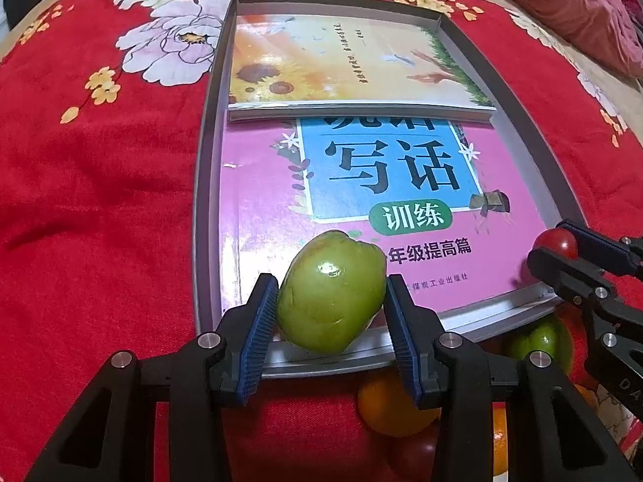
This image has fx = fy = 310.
[request] Grasp planning: width of the green apple, in inches? Answer in JSON.
[reply] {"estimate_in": 1.4}
[request] Measure the straight-line distance from the green apple at (331, 298) to the shallow grey tray at (204, 181). In inches, please. Answer in JSON.
[reply] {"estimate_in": 3.1}
[request] Is the pink workbook or the green apple the nearer one? Answer in JSON.
[reply] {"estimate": "green apple"}
